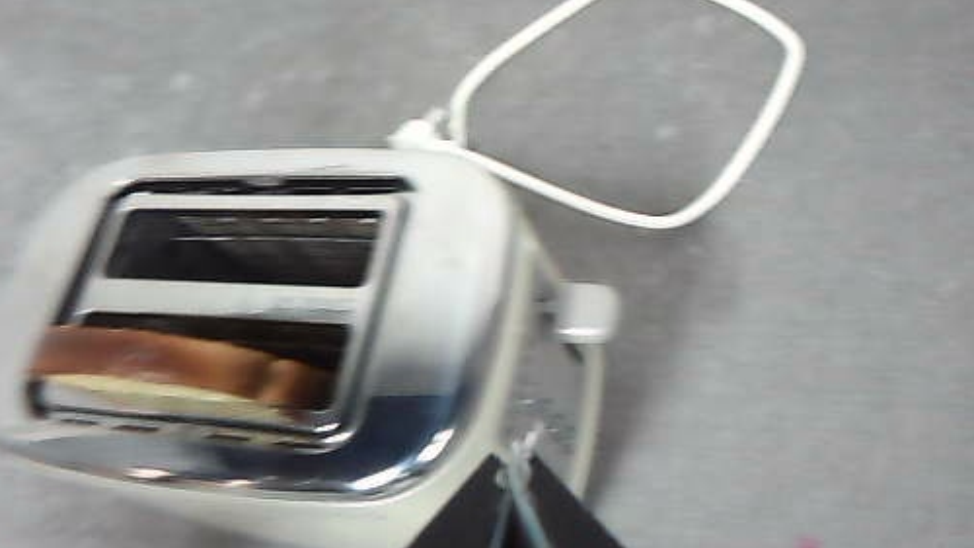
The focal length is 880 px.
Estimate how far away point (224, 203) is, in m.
0.398
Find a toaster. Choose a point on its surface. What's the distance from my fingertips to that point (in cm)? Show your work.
Where the fingertips would meet: at (526, 470), depth ≈ 13.4 cm
Toaster: at (281, 344), depth ≈ 36.5 cm
Forward = object depth - fingertip depth = 36.5 - 13.4 = 23.1 cm
Right of the fingertips ≈ -10.2 cm
Down from the fingertips ≈ -0.8 cm
Straight-line distance = √(forward² + right² + down²) = √(23.1² + (-10.2)² + (-0.8)²) = 25.3 cm
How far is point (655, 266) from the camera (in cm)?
52.5
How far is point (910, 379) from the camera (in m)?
0.454
